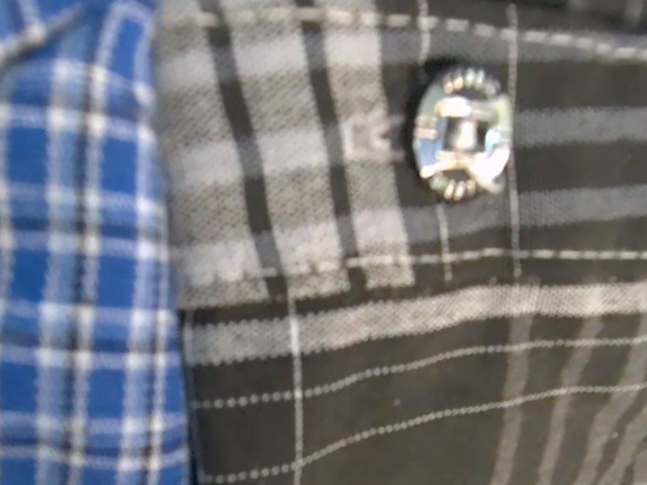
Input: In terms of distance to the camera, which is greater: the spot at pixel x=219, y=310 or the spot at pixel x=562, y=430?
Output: I think the spot at pixel x=562, y=430.
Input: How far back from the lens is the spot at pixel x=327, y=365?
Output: Roughly 71 mm.
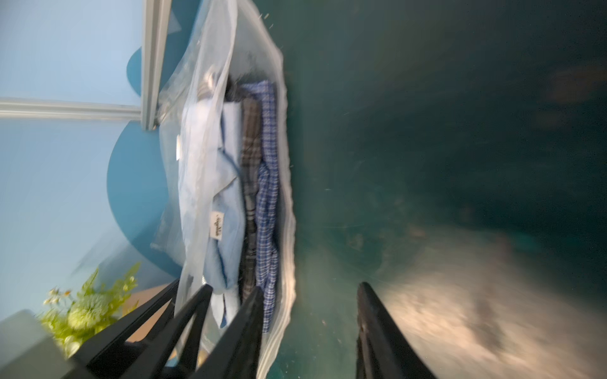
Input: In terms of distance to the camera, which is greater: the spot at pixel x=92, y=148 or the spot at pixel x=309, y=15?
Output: I think the spot at pixel x=92, y=148.
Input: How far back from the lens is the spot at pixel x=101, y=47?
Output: Roughly 442 mm.
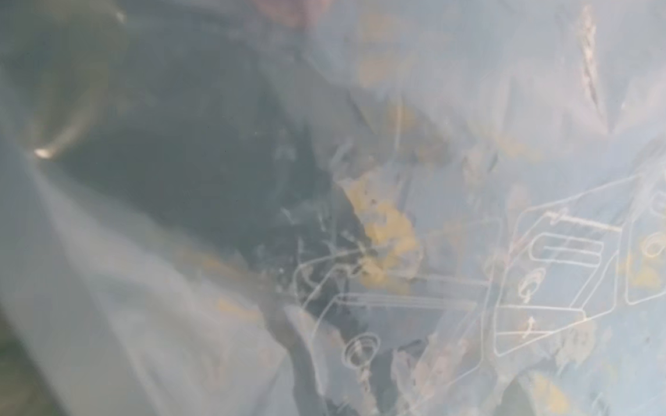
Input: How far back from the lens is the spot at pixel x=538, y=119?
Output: Roughly 101 mm.
